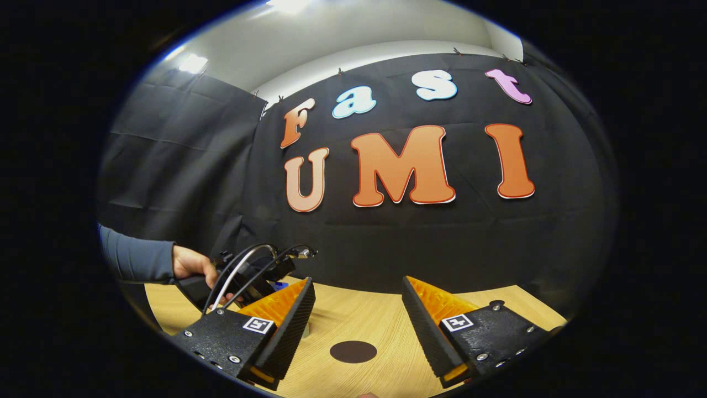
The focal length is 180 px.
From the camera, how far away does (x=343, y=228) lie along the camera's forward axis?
2.171ft

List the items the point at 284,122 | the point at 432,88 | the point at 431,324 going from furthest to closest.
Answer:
the point at 284,122 > the point at 432,88 > the point at 431,324

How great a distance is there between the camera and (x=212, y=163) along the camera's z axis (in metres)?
0.730

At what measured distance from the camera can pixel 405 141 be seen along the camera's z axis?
1.826ft

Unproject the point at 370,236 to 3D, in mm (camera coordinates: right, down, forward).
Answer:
(53, 132, 609)

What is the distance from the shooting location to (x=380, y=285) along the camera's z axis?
592mm

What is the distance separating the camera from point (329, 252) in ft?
2.265

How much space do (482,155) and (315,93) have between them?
94.3 cm

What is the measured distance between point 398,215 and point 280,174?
648mm

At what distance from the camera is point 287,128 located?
35.38 inches

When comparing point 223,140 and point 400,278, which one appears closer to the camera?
point 400,278

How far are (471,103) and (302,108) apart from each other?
870 mm

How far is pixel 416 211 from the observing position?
53.4 centimetres

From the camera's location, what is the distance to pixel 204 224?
69.5 centimetres

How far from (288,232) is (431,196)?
25.55 inches

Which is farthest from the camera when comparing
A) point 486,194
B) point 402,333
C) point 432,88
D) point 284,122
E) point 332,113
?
point 284,122

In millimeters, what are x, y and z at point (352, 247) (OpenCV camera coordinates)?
(-11, 187, 642)

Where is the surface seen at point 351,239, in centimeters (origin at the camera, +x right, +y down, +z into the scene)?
(-1.7, 15.1, 64.6)

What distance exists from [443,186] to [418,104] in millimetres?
374

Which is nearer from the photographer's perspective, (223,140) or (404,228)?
(404,228)

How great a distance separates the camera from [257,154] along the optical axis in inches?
36.57

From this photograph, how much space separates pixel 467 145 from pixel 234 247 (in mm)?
1205
